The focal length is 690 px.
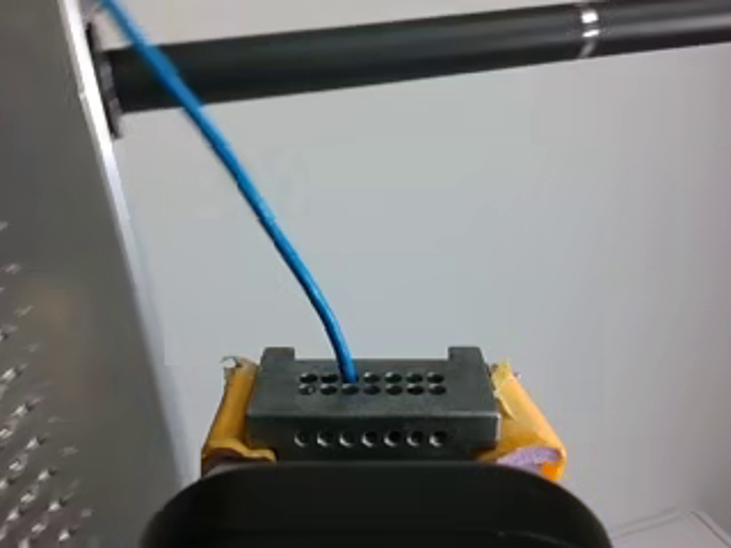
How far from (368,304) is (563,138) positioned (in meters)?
0.41

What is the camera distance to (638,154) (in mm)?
1153

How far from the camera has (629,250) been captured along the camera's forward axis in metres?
1.22

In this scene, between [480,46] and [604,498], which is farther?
[604,498]

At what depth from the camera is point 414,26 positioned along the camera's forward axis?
35.1cm

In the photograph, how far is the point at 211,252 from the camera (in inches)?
38.20

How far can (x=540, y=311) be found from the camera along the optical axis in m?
1.21

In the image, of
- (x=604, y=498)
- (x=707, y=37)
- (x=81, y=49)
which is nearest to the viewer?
(x=81, y=49)

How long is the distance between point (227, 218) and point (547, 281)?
22.30 inches

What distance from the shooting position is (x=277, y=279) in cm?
101.6

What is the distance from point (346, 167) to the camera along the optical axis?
101.2 cm

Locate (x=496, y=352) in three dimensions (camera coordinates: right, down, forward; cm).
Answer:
(23.3, 14.0, 121.6)

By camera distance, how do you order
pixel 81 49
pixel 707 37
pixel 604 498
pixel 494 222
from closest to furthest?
pixel 81 49 < pixel 707 37 < pixel 494 222 < pixel 604 498

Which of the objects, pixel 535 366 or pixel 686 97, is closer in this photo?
pixel 686 97

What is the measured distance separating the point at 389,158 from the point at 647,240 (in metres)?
0.52

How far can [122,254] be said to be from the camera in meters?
0.32

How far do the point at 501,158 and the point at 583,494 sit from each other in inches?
29.22

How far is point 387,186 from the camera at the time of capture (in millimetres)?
1040

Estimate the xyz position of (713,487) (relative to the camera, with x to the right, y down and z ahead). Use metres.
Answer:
(0.761, 0.467, 1.503)

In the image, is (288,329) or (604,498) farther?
(604,498)

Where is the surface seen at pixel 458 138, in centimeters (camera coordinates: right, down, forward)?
(14.0, -20.5, 104.6)

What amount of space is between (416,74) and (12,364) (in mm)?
242

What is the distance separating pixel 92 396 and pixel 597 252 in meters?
1.02
